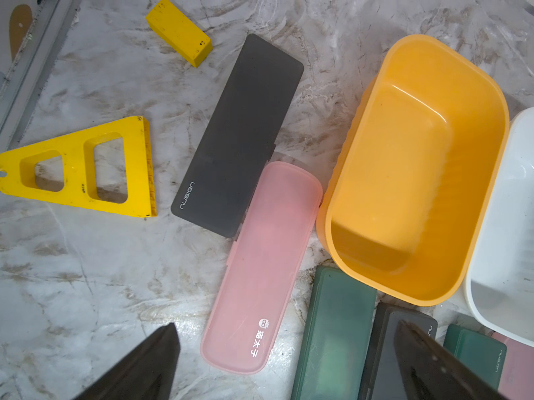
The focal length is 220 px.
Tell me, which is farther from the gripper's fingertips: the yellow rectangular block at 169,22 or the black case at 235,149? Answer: yellow rectangular block
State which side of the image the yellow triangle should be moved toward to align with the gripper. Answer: right
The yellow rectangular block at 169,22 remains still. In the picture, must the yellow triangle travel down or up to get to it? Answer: up
